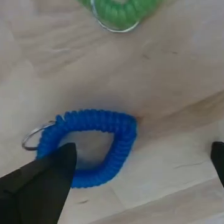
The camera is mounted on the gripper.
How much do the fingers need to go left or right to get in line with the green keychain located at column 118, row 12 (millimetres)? left: 13
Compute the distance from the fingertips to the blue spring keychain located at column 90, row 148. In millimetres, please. 31
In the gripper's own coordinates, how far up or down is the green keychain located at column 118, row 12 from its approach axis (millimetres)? up: 67
